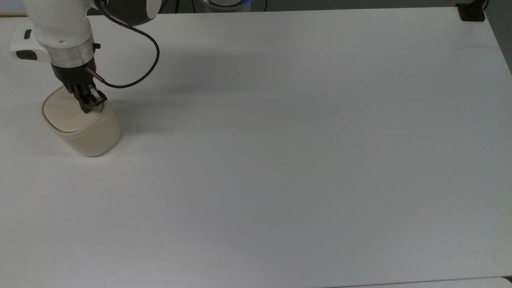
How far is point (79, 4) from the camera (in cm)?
53.9
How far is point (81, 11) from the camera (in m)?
0.550
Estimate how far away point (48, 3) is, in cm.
50.5
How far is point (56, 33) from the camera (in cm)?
55.4
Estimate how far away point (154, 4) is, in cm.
59.1
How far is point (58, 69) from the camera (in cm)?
63.2
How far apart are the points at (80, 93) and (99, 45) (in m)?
0.128
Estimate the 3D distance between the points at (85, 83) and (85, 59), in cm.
6.6
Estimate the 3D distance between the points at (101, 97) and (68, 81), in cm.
6.8
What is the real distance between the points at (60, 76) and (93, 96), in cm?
7.2
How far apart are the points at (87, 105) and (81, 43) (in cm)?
17.8
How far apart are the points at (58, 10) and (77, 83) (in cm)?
17.3
